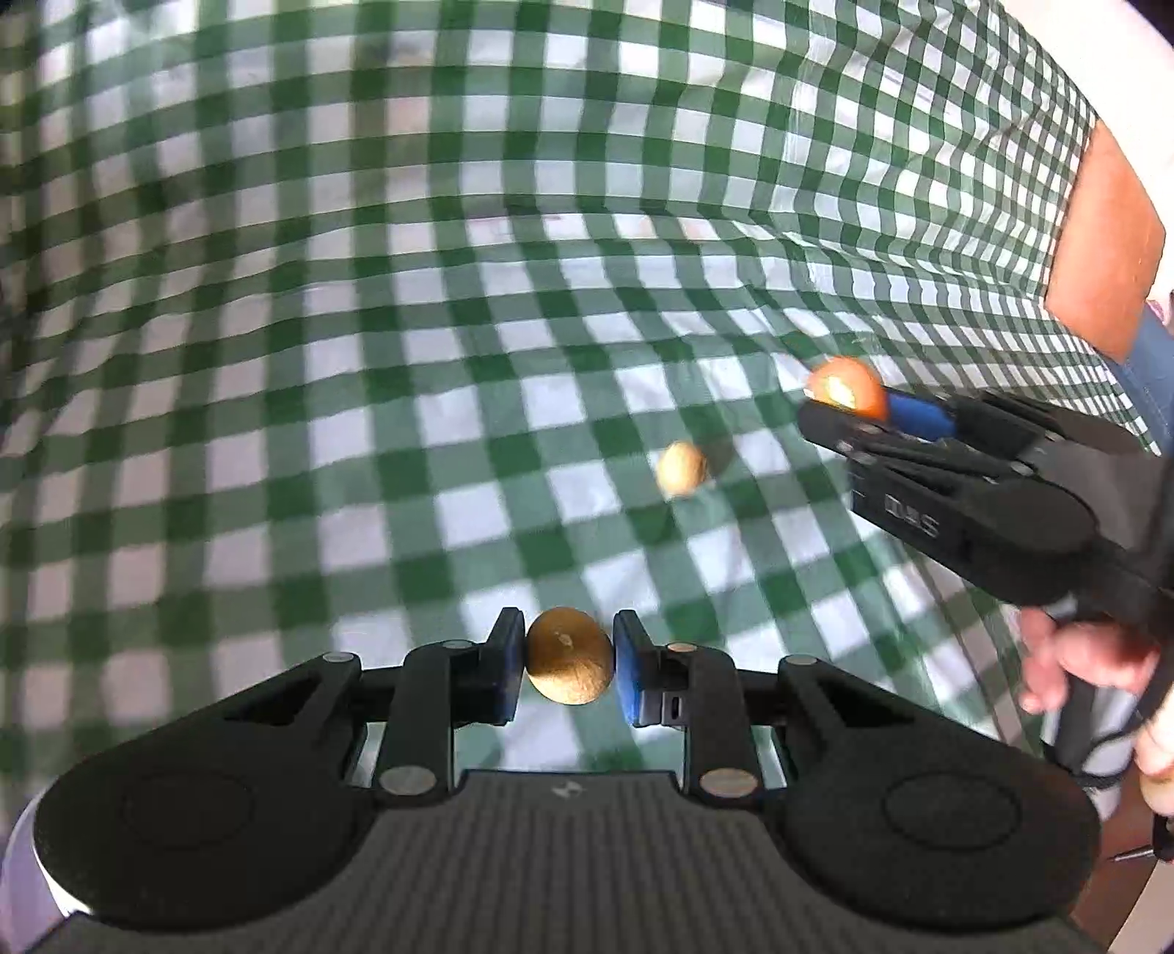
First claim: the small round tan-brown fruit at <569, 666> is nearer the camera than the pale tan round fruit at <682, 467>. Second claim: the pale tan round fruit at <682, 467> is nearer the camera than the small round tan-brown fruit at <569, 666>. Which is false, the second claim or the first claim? the second claim
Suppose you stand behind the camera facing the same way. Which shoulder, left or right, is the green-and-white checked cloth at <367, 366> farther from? right
